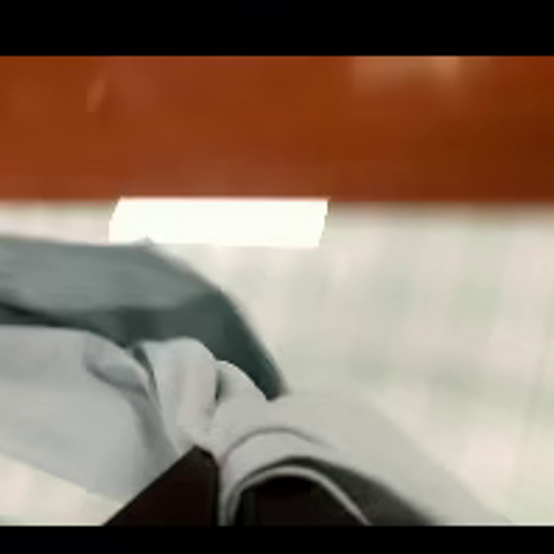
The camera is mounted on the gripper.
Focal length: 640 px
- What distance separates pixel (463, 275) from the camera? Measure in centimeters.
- 57.4 centimeters.
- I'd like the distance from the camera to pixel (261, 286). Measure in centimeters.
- 64.9 centimeters, roughly.
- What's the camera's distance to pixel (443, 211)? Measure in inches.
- About 24.1 inches.
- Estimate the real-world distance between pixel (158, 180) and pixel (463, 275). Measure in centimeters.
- It comes to 34.0 centimeters.
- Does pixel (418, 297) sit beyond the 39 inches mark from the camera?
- no
